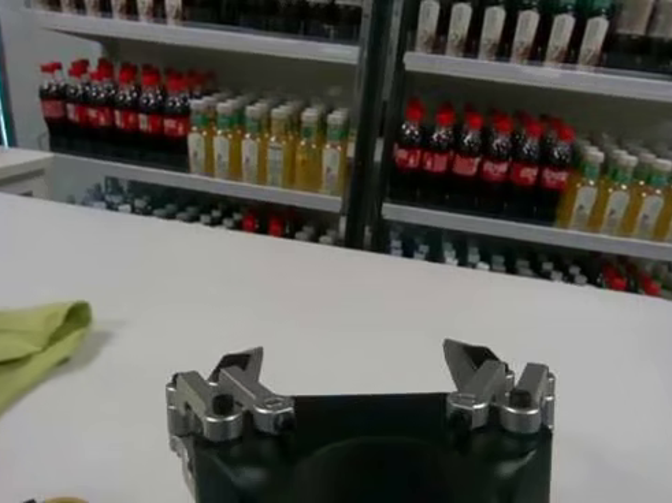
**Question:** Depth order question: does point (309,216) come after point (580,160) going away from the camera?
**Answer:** yes

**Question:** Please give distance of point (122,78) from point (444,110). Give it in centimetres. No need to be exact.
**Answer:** 83

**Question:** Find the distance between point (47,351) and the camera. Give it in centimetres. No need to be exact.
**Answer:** 40

